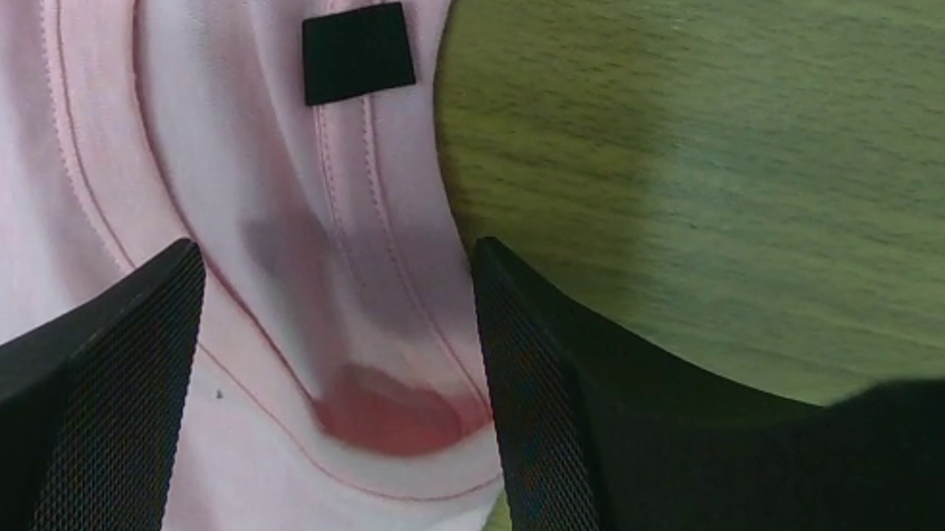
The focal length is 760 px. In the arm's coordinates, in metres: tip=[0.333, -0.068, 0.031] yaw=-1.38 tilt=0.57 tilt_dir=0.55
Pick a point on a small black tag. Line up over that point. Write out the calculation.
Small black tag: pixel (358, 52)
Going straight down, the gripper lands at: (347, 233)
Offset right in the image ≈ 0.003 m
Offset up in the image ≈ 0.038 m
Image right, in the arm's axes = (cos(yaw), sin(yaw)) = (cos(-1.38), sin(-1.38)) = (0.190, -0.982)
Image up, in the arm's axes = (-sin(yaw), cos(yaw)) = (0.982, 0.190)
Move = offset right × image right + offset up × image up = 0.003 × (0.190, -0.982) + 0.038 × (0.982, 0.190) = (0.038, 0.004) m
New position = tip + move = (0.333, -0.068) + (0.038, 0.004) = (0.371, -0.064) m
Length of the move = √(0.038² + 0.004²) = 0.038 m
Lined up before the move (within 0.02 m)? 0.038 ≥ 0.02, so no
